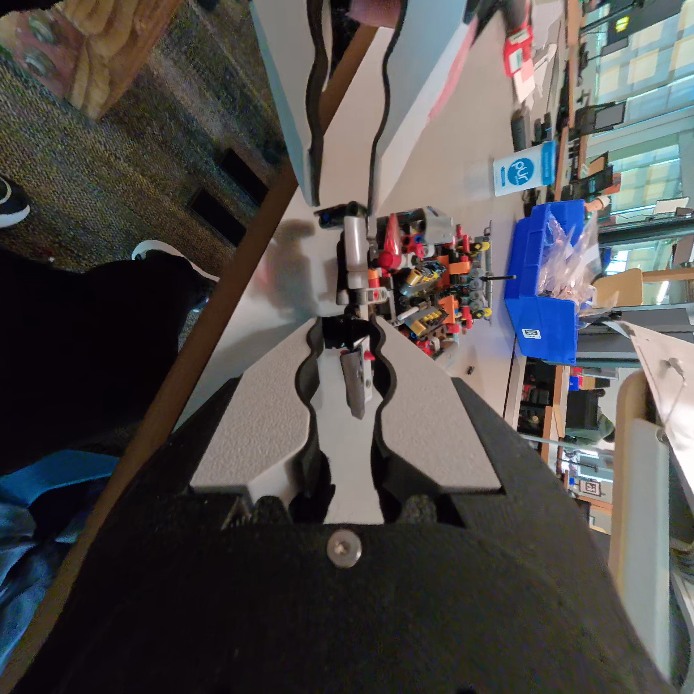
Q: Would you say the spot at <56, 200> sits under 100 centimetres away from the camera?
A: Yes.
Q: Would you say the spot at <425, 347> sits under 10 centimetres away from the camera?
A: No.
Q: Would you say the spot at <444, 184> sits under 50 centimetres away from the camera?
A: Yes.
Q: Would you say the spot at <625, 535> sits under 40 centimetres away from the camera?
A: Yes.
